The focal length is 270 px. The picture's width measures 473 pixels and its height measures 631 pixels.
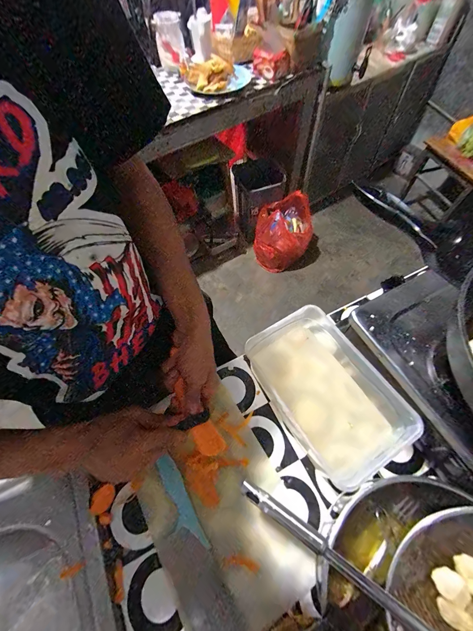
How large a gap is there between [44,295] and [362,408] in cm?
44.8

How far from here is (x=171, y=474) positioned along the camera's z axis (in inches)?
15.98

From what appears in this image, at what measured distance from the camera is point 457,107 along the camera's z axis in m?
1.514

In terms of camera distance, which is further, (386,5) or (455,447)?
(386,5)

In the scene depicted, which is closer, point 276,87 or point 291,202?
point 276,87

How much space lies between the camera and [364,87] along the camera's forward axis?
128.1 centimetres

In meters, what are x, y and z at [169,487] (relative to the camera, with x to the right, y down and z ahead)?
(-0.101, 0.258, 0.400)

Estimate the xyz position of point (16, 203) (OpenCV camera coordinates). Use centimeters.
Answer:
(-15.3, -7.8, 18.6)

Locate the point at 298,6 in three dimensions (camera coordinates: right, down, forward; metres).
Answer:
(0.227, -1.120, 0.965)

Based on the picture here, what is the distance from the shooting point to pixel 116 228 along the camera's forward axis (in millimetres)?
258

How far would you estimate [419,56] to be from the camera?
122.6cm

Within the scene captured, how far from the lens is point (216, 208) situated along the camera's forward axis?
4.508 feet

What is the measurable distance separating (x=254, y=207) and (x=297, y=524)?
1444 millimetres

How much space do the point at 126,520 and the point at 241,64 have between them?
1447 mm

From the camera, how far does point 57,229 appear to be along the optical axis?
21.8 cm

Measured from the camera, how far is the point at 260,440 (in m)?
0.438

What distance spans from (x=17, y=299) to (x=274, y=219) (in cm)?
135.6

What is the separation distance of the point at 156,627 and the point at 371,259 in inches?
68.17

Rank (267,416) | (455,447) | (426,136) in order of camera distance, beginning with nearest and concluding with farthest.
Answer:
(455,447), (267,416), (426,136)

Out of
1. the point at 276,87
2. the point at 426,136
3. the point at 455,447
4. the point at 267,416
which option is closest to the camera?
the point at 455,447

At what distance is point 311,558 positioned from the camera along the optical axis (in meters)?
0.354

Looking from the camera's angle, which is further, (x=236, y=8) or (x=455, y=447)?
(x=236, y=8)

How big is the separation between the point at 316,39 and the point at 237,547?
153.7cm
